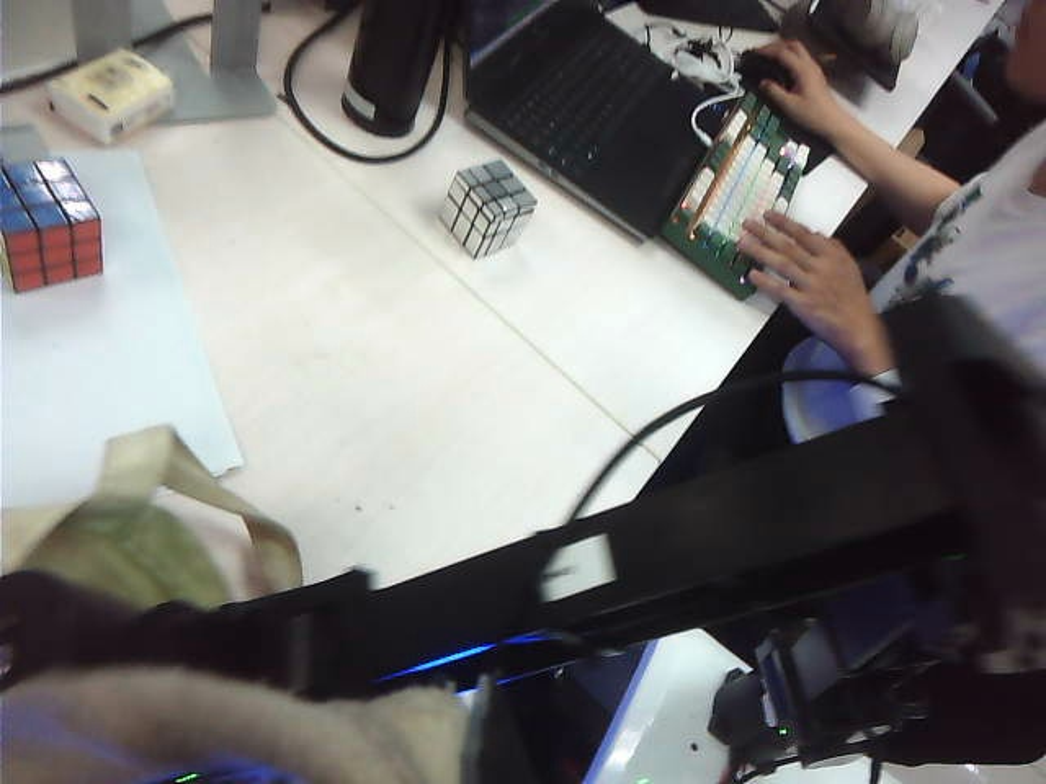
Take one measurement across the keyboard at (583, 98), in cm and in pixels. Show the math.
True size ~ 10.8 cm
Opposite edges: (553, 67), (615, 130)
Size in pixels = sqrt((615 - 553)**2 + (130 - 67)**2) = 88 px
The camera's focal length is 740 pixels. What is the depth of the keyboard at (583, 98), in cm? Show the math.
Distance from the camera = focal length * true size / size in pixels = 740 * 10.8 / 88 = 90.8 cm
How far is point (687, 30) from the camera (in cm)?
114.0
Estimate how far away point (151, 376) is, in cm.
51.3
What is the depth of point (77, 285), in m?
0.527
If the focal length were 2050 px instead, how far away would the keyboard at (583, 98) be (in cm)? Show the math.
Distance from the camera = focal length * true size / size in pixels = 2050 * 10.8 / 88 = 251.6 cm
